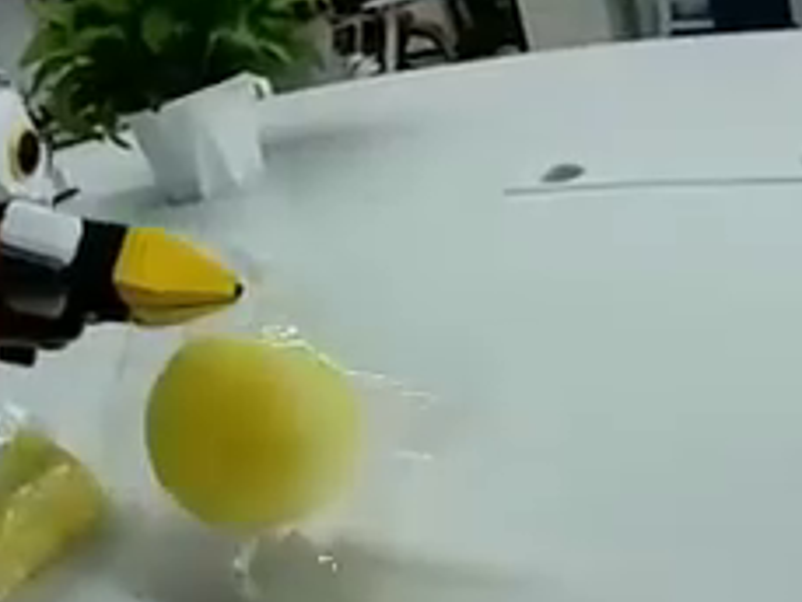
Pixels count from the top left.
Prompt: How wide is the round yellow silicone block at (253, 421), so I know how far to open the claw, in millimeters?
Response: Somewhere near 84mm.

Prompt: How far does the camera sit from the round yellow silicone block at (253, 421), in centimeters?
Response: It's about 26.8cm away.

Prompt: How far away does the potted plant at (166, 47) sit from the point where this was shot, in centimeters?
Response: That's 72.6cm.

